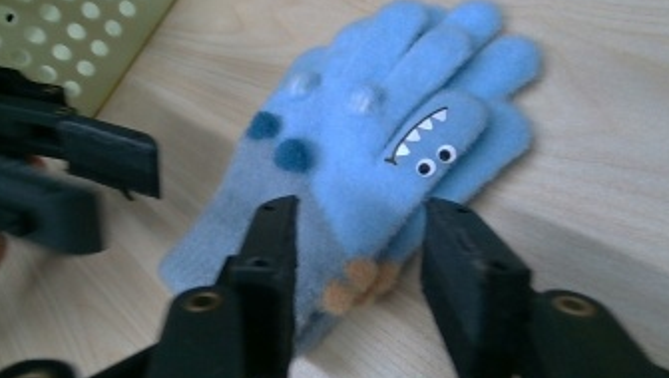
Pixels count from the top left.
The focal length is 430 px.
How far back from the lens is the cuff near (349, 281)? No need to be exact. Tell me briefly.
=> Looking through the camera, the cuff near (349, 281) is about 5 inches away.
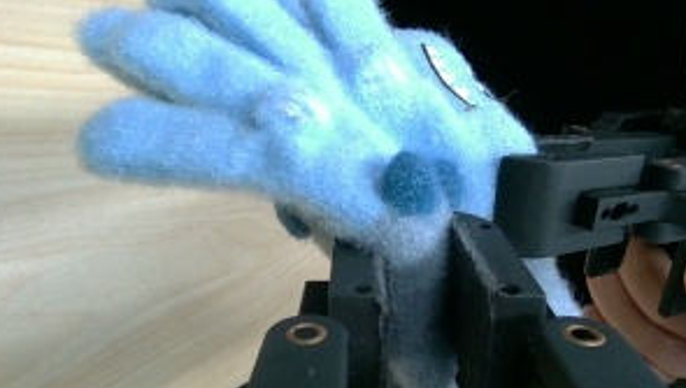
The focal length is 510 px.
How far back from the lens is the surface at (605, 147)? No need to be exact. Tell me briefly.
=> Looking through the camera, the surface at (605, 147) is about 6 inches away.
